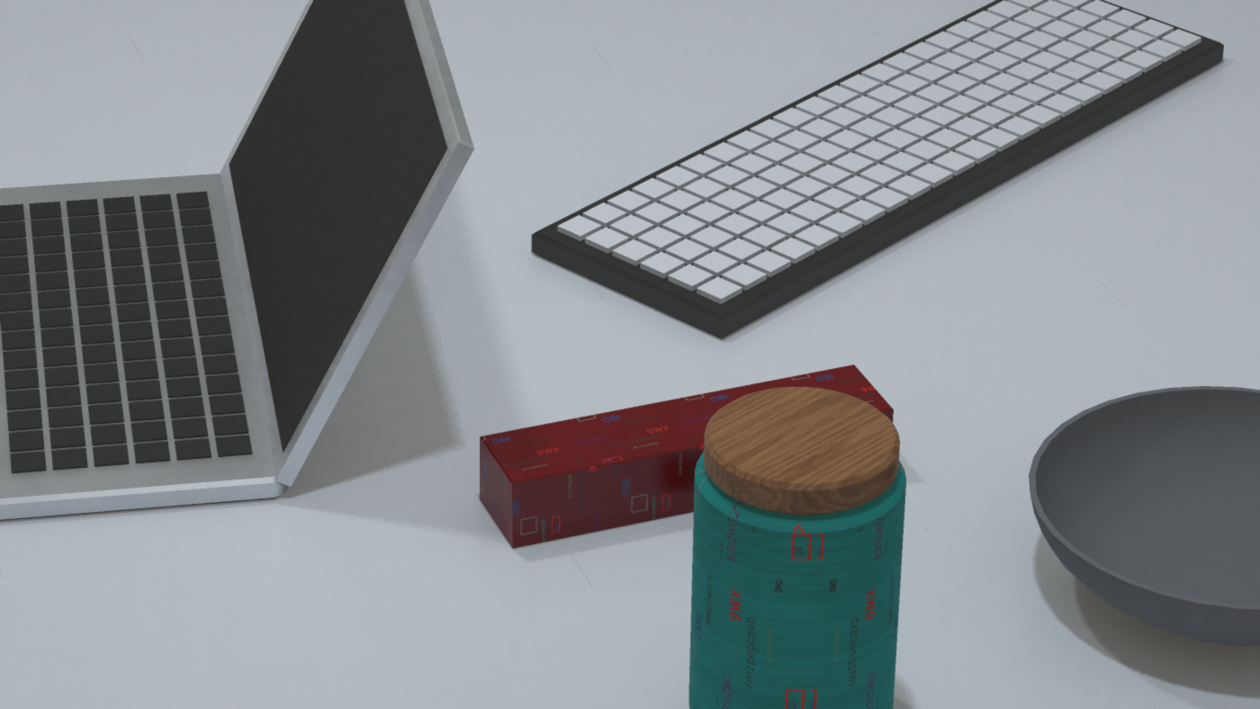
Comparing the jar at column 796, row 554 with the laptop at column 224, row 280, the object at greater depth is the laptop.
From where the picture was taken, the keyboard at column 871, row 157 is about 207 cm away.
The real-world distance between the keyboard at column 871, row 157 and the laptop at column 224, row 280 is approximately 36 cm.
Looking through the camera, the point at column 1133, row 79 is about 216 cm away.
